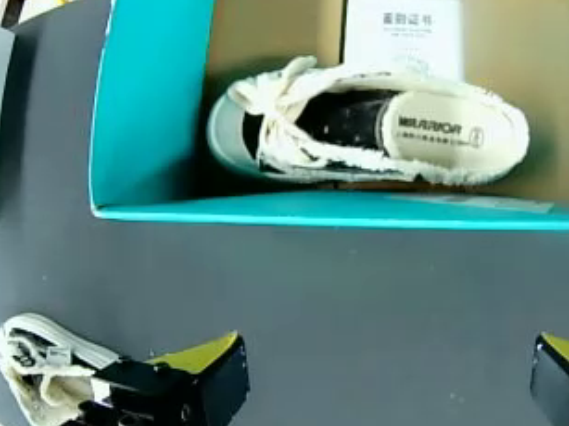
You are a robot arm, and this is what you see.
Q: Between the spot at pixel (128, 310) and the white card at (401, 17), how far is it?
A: Roughly 41.8 cm.
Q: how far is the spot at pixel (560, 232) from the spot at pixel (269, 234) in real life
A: Roughly 27.1 cm.
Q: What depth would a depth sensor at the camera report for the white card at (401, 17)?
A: Roughly 32.7 cm.
